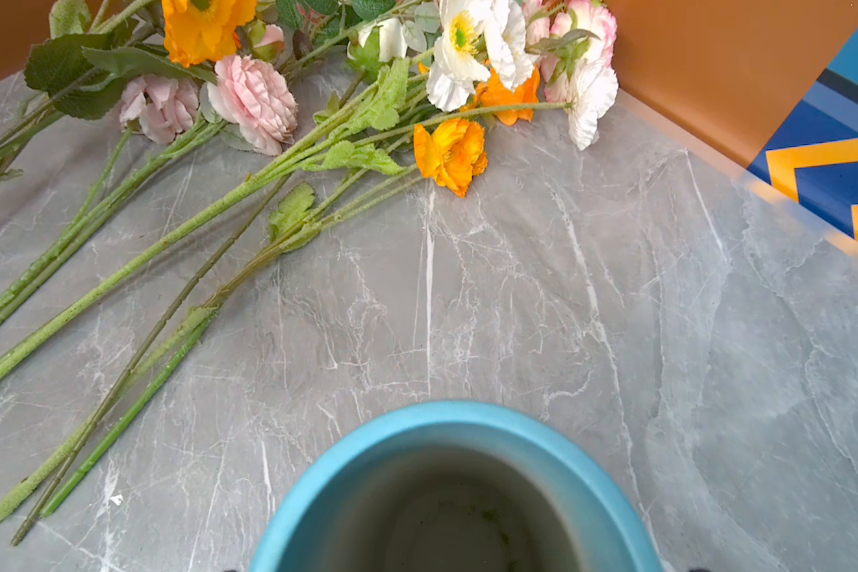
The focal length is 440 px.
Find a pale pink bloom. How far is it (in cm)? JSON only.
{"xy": [252, 99], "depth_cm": 34.5}
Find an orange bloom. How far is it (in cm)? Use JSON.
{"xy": [451, 156], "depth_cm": 36.0}
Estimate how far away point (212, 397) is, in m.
0.303
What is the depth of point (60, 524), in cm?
27.0
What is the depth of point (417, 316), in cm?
33.2
